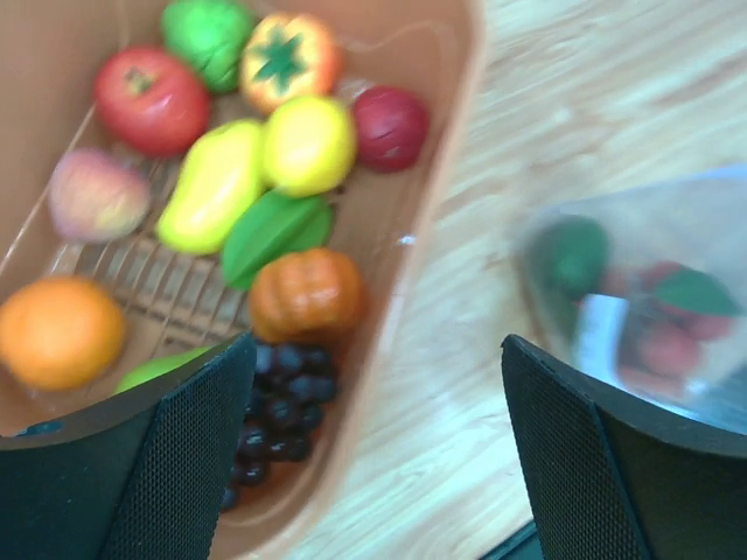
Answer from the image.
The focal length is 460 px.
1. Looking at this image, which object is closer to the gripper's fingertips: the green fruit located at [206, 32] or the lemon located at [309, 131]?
the lemon
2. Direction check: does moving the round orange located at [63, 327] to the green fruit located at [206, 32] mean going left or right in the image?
right
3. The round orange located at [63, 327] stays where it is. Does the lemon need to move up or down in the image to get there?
down
